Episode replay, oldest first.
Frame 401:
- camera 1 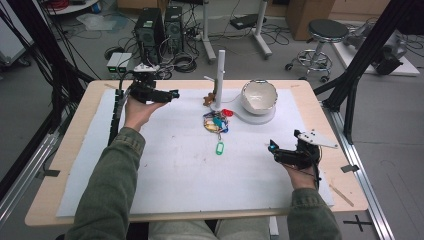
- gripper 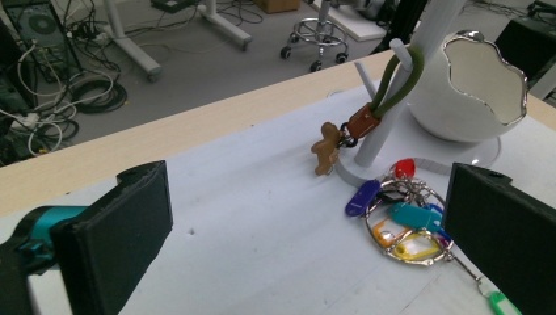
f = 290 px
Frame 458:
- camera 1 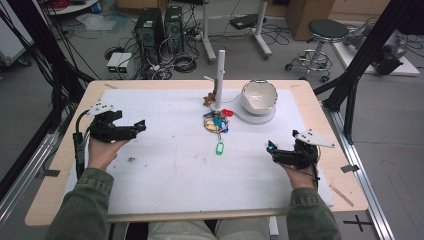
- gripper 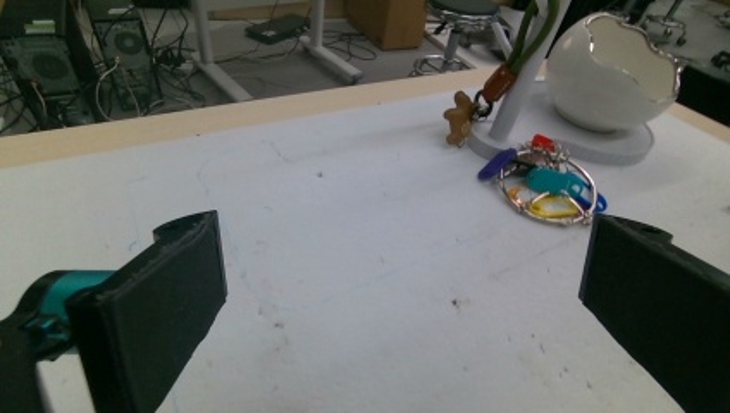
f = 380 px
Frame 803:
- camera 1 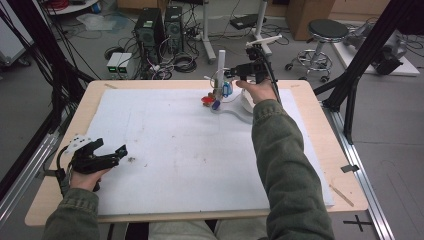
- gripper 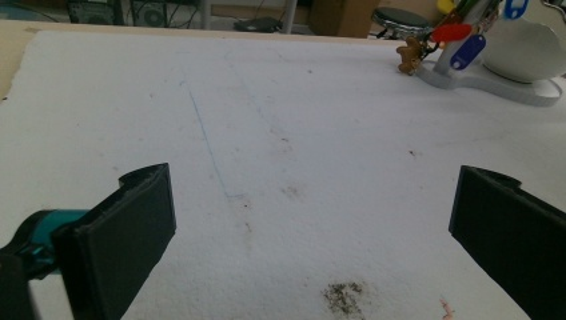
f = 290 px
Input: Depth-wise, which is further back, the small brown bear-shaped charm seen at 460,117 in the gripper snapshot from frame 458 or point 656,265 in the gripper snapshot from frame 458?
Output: the small brown bear-shaped charm seen at 460,117 in the gripper snapshot from frame 458
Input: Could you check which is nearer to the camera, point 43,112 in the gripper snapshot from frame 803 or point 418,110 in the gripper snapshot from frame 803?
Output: point 43,112 in the gripper snapshot from frame 803
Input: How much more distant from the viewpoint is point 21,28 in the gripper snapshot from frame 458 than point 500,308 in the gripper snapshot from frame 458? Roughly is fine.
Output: 0.8 m
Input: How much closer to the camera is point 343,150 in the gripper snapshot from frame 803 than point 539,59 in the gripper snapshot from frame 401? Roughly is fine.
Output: 1.2 m
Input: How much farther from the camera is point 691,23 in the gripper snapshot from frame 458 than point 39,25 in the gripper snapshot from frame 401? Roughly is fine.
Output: 2.0 m
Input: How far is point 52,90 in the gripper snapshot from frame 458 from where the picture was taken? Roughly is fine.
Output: 1.2 m
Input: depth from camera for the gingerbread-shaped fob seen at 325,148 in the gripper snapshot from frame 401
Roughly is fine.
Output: 0.3 m
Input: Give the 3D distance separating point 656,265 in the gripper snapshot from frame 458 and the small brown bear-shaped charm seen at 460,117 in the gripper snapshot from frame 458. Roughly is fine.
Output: 0.3 m
